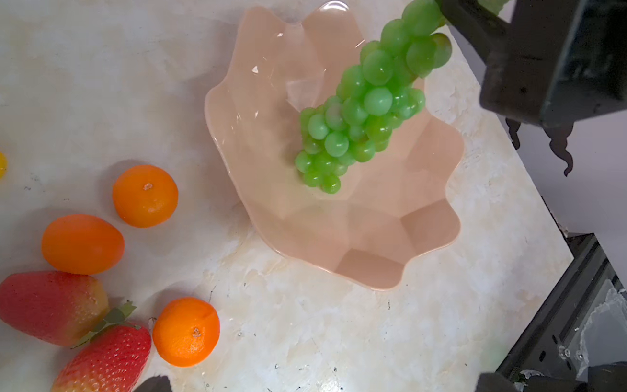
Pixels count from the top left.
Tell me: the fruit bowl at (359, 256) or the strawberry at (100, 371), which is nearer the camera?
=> the strawberry
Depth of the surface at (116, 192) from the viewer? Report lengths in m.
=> 0.225 m
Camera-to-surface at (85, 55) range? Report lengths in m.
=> 0.265 m
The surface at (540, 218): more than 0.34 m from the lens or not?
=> yep
